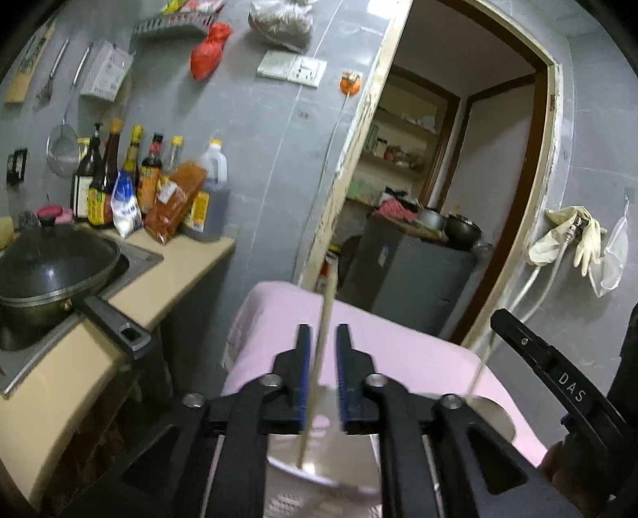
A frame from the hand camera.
### depth of the spot at (503,150)
Roughly is fine. Tell me briefly.
Looks like 1040 millimetres.

### Give the depth of the spot at (445,89) relative to the camera. Roughly is fine. Tell me briefly.
Depth: 1526 millimetres.

### the spot at (382,365) further than 190 millimetres from cam
Reply YES or NO.
YES

### Checking: how far is the spot at (497,303) from my camera right now? Roughly is fine. Tell me briefly.
Maybe 757 millimetres.

### Between the spot at (258,107) and the spot at (408,87), which is nearer the lens? Answer in a sentence.
That's the spot at (258,107).

### Compute the depth of the spot at (430,269) in camera coordinates. Roughly is fine. Answer in a sentence.
The camera is 1110 millimetres from the spot at (430,269).

